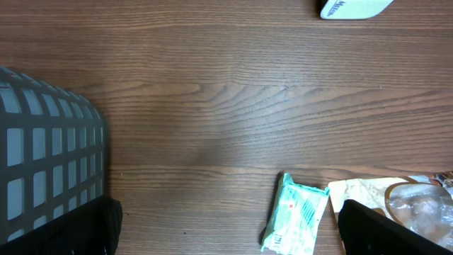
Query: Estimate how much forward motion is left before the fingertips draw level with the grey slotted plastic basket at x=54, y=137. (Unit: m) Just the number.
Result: 0.10
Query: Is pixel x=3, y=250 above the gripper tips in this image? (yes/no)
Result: No.
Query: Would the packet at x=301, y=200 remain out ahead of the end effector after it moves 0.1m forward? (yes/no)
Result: Yes.
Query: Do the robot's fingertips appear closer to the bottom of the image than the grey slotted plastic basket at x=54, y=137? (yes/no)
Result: Yes.
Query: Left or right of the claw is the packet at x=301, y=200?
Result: right
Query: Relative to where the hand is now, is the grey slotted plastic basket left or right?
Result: left
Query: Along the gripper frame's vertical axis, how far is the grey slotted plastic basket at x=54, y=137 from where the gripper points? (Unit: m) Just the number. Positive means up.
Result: -0.02
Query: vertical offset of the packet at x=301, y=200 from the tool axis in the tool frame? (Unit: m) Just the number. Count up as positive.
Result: -0.16
